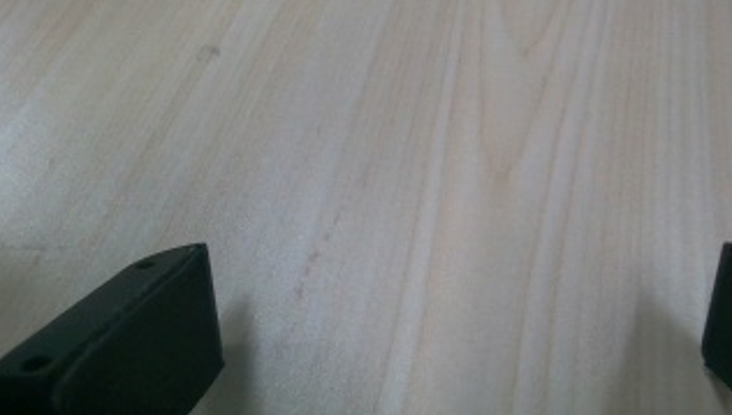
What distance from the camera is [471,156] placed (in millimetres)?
116

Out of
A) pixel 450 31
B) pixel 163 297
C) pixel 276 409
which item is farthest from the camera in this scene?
pixel 450 31

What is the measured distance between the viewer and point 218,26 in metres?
0.142

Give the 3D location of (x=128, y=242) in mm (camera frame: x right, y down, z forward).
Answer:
(-50, 7, 111)

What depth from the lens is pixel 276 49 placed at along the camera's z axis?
0.137 metres

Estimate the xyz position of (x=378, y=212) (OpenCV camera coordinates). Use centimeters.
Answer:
(0.3, 0.1, 11.0)

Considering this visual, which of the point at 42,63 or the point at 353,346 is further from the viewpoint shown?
the point at 42,63

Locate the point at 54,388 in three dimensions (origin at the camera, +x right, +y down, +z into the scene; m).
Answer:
(-0.032, 0.018, 0.053)

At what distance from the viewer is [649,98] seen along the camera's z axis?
4.75 inches

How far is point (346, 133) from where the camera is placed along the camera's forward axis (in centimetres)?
12.1

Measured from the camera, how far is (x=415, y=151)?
117 mm

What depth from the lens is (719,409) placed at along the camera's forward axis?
0.277ft

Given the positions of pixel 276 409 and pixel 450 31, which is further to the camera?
pixel 450 31

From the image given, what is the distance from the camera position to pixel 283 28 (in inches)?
5.54

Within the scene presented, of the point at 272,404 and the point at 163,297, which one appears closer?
the point at 163,297

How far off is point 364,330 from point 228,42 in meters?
0.088

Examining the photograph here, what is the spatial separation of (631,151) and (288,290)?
0.276 ft

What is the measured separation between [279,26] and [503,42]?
6.1cm

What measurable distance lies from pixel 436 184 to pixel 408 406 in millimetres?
48

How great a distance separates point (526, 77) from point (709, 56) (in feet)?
0.165

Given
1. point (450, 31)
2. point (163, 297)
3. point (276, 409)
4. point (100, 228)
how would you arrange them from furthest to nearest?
point (450, 31) → point (100, 228) → point (276, 409) → point (163, 297)

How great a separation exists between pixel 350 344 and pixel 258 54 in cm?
8.2

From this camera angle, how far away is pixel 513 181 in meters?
0.111
